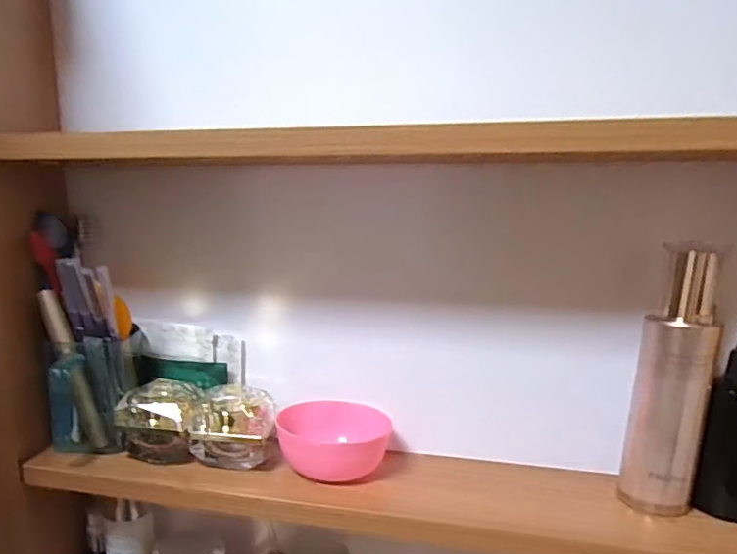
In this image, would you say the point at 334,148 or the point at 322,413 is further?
the point at 322,413

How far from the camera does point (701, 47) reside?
467 millimetres

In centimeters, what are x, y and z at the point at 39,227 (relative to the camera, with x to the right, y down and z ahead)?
(-26.0, -3.8, 42.9)

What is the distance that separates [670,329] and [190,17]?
42.1cm

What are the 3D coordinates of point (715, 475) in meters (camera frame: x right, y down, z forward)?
(0.228, 0.136, 0.415)

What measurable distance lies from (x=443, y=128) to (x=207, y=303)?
245 mm

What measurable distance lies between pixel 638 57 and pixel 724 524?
0.33 metres

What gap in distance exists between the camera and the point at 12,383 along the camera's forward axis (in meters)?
0.40

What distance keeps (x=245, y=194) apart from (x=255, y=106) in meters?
0.09

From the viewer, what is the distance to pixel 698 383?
1.289ft

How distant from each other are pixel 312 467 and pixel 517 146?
252 mm

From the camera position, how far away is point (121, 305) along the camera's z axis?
16.78 inches

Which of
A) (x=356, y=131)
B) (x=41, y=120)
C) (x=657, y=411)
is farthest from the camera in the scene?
(x=41, y=120)

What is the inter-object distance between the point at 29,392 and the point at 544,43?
1.581ft

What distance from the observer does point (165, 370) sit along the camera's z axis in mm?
475

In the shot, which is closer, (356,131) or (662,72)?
(356,131)

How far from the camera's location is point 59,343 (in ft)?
1.38

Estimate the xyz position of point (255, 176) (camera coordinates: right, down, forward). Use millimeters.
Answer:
(-93, -78, 464)

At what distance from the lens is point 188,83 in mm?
489

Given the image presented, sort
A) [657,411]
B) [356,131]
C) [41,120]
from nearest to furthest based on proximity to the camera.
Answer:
[356,131] < [657,411] < [41,120]

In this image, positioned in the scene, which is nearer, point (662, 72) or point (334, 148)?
point (334, 148)

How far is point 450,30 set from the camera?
501 mm

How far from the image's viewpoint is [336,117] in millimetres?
520
